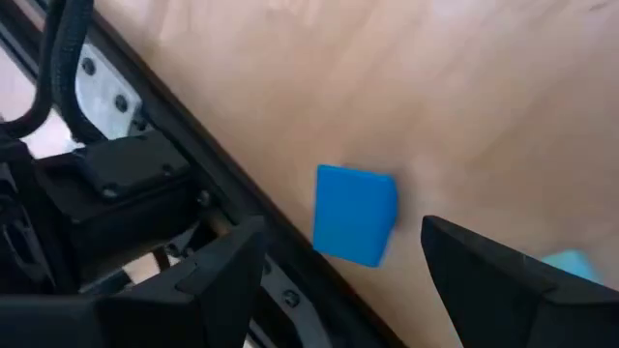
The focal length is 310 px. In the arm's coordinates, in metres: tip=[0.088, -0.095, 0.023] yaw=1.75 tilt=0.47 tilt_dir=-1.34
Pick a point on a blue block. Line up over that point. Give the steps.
Blue block: pixel (355, 213)
Going straight down, the gripper lands at: (359, 208)
Error right in the picture ≈ -0.002 m
Error up in the picture ≈ -0.003 m
Picture right, in the arm's axes = (cos(yaw), sin(yaw)) = (cos(1.75), sin(1.75)) = (-0.178, 0.984)
Picture up, in the arm's axes = (-sin(yaw), cos(yaw)) = (-0.984, -0.178)
Move = error right × picture right + error up × picture up = -0.002 × (-0.178, 0.984) + (-0.003) × (-0.984, -0.178) = (0.003, -0.001) m
Goal = tip + move = (0.088, -0.095) + (0.003, -0.001) = (0.091, -0.096) m
Length of the move = √(0.003² + (-0.001)²) = 0.003 m
Lined up before the move (within 0.02 m)? 0.003 < 0.02, so yes
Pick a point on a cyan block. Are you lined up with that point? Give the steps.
Cyan block: pixel (571, 263)
Going straight down, the gripper lands at: (359, 208)
Error right in the picture ≈ 0.074 m
Error up in the picture ≈ -0.009 m
Picture right, in the arm's axes = (cos(yaw), sin(yaw)) = (cos(1.75), sin(1.75)) = (-0.178, 0.984)
Picture up, in the arm's axes = (-sin(yaw), cos(yaw)) = (-0.984, -0.178)
Move = error right × picture right + error up × picture up = 0.074 × (-0.178, 0.984) + (-0.009) × (-0.984, -0.178) = (-0.004, 0.074) m
Goal = tip + move = (0.088, -0.095) + (-0.004, 0.074) = (0.084, -0.021) m
Length of the move = √((-0.004)² + 0.074²) = 0.074 m
Lined up (within 0.02 m)? 0.074 ≥ 0.02, so no
